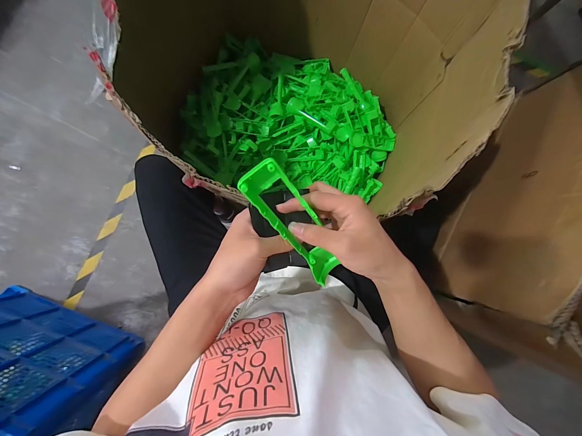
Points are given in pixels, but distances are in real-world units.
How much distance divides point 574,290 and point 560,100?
1.234ft

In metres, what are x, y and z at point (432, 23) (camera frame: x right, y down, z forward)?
(0.321, -0.443, 0.579)

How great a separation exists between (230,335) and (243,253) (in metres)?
0.114

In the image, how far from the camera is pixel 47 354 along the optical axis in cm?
76.1

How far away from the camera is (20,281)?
38.83 inches

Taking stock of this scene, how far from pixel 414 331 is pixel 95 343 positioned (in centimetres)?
103.0

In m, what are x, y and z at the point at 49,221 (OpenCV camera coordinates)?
(-0.965, 0.015, 1.019)

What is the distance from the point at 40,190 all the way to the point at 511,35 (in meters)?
1.510

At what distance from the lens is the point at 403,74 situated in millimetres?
732

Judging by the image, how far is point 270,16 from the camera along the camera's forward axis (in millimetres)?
769

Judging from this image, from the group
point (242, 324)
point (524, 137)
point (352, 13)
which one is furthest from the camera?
point (352, 13)

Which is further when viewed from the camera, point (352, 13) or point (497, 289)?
point (352, 13)

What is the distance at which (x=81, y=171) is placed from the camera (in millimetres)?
1055

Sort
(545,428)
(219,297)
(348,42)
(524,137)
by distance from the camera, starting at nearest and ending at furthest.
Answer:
(219,297), (524,137), (348,42), (545,428)

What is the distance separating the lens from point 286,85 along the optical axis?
2.790 feet

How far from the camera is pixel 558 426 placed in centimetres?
94.4

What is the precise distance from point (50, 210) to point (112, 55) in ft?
3.010

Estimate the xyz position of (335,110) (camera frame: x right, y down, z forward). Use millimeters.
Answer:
(140, -340, 803)

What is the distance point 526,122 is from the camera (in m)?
0.515

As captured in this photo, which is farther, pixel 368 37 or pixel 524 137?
pixel 368 37

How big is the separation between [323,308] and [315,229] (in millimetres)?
140

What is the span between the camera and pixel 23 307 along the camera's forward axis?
88.1cm

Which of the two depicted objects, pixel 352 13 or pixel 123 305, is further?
pixel 123 305
